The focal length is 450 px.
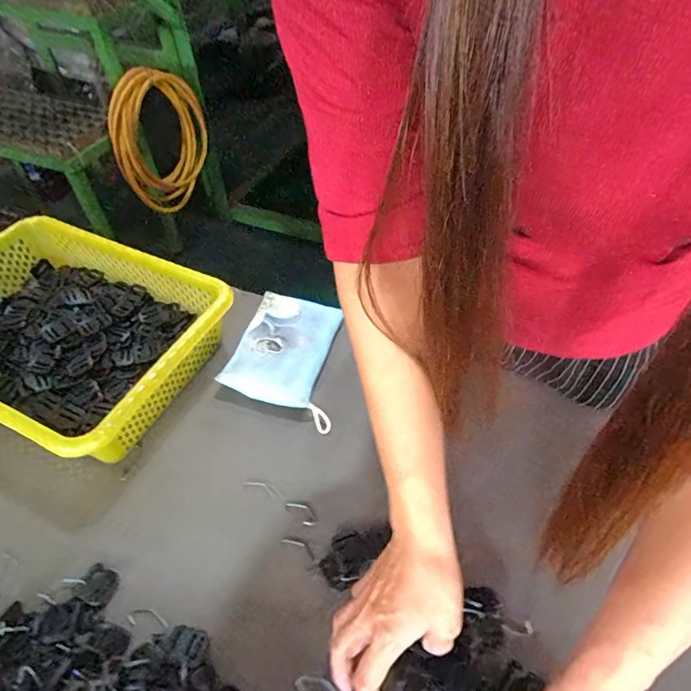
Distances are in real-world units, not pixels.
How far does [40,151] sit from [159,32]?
49.6 cm

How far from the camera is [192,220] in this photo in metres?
1.662

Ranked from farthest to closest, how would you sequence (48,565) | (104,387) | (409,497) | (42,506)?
(104,387), (42,506), (48,565), (409,497)

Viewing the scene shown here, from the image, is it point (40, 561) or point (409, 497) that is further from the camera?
point (40, 561)

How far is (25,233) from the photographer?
639 millimetres

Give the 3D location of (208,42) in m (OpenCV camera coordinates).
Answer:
(-0.447, -0.988, 1.459)

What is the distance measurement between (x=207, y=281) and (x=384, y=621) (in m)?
0.422

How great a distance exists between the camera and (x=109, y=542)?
17.53 inches

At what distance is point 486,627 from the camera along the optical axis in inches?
15.90

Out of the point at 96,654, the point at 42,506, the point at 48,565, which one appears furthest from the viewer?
the point at 42,506

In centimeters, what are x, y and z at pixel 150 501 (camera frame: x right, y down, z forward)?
(-20.6, 16.5, 47.4)

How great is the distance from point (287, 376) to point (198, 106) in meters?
1.337

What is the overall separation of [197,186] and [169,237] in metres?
0.213

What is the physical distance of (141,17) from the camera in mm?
1284

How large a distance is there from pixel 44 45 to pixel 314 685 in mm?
2209

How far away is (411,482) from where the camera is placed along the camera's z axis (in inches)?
12.78

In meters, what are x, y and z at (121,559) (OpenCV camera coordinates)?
(-0.219, 0.209, 0.437)

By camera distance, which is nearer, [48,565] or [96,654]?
[96,654]

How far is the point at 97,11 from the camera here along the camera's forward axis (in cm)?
116.8

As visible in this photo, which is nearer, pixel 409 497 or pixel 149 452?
pixel 409 497

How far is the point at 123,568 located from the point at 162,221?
1.383 m

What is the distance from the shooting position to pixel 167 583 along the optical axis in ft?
1.402

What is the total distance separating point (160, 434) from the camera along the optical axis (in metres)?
0.528
